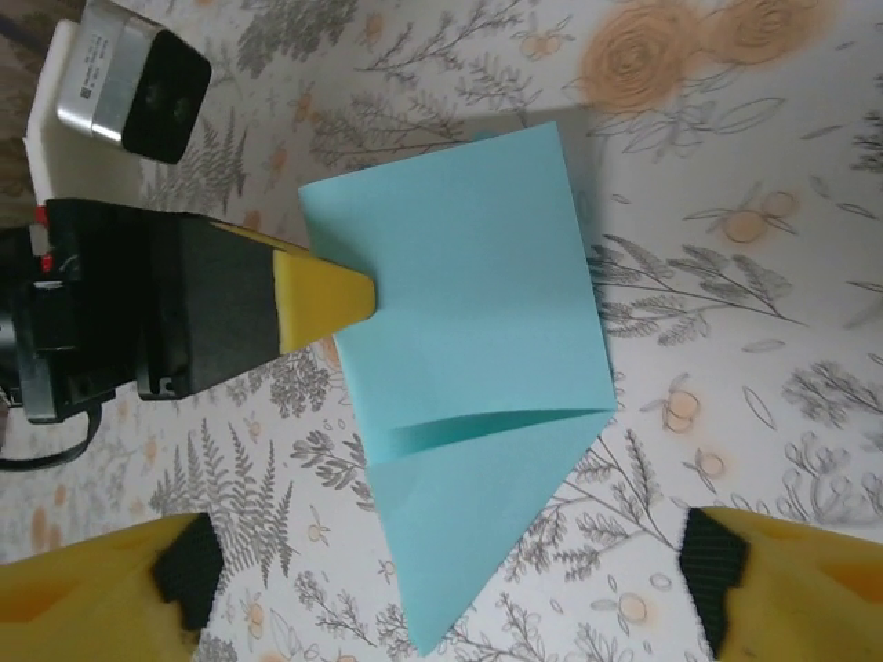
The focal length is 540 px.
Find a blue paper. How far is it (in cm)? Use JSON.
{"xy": [476, 371], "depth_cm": 19.9}
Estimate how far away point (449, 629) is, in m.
0.218
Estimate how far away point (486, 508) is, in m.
0.199
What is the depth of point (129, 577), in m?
0.068
